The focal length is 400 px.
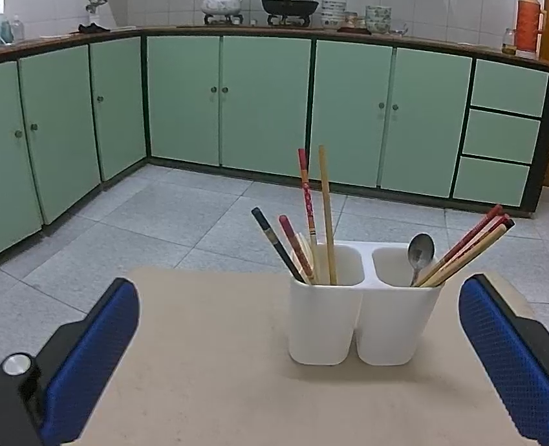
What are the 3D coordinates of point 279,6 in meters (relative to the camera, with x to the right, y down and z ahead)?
(0.016, -1.094, 1.800)

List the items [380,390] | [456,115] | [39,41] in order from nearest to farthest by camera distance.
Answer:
[380,390], [39,41], [456,115]

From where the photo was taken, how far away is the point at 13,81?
3.812ft

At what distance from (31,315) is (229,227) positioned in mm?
885

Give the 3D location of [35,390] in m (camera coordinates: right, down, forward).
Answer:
(-0.052, 0.039, 0.070)

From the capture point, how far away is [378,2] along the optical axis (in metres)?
1.932

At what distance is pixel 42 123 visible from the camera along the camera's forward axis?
1.364 meters

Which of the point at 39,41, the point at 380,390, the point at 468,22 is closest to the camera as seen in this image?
the point at 380,390

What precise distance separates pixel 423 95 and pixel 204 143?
1162 mm

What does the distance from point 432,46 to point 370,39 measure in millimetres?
281

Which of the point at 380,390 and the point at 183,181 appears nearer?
the point at 380,390

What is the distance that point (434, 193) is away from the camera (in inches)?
71.79

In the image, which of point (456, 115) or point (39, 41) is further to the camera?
point (456, 115)

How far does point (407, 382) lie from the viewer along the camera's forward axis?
394 millimetres

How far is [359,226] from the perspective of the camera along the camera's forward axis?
170.4cm

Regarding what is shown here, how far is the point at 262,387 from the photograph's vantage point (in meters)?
0.394

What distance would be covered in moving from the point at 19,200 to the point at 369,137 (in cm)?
156.5

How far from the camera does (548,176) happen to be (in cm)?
207.7

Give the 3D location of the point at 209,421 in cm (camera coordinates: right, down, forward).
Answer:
(-6.5, 19.6, 35.3)

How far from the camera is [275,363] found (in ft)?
1.394

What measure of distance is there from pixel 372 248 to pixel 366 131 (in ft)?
4.853

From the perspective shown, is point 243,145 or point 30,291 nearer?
point 30,291

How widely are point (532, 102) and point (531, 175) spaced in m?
0.361
